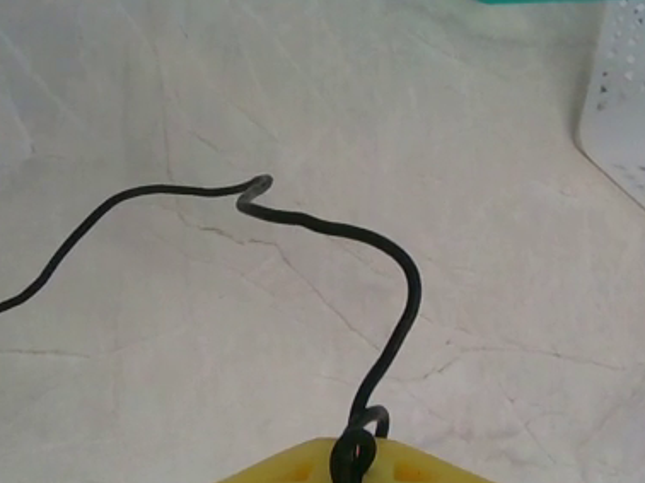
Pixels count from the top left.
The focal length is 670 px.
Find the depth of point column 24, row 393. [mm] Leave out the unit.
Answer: 183
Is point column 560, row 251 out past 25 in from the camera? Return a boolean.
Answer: False
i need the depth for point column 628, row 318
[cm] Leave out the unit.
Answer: 36.0
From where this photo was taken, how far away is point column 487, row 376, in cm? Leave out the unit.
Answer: 29.0
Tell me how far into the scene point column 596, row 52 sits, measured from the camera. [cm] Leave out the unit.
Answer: 35.3
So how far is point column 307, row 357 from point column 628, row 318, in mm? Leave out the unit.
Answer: 212
